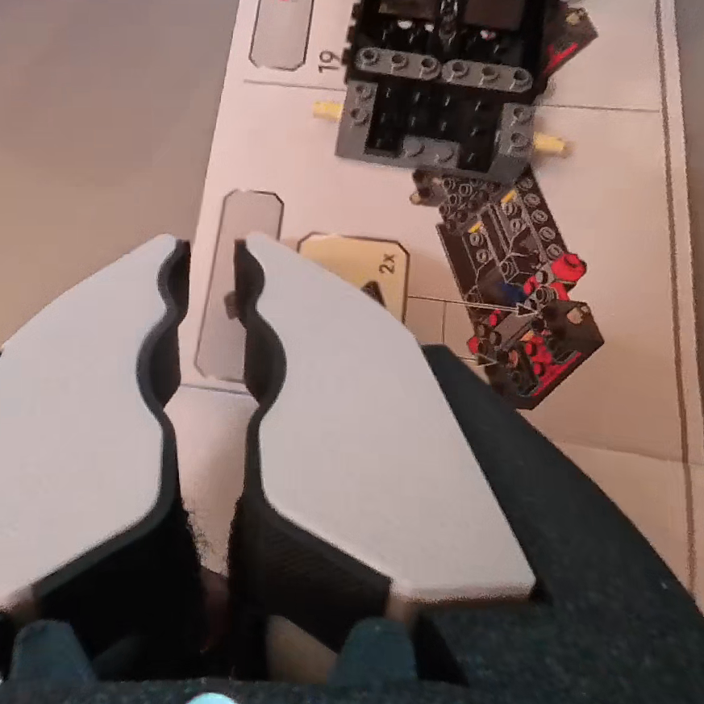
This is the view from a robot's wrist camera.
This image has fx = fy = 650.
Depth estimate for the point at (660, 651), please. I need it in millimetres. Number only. 69
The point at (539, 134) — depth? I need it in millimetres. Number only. 186
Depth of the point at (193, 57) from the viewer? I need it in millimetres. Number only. 188
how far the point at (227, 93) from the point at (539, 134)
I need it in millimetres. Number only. 88
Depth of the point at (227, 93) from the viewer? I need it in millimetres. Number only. 185
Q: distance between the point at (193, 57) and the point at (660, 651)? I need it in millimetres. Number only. 185
